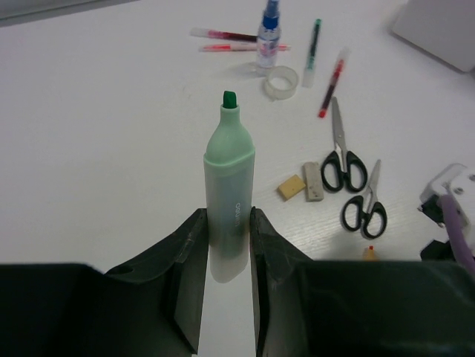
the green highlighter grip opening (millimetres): 21
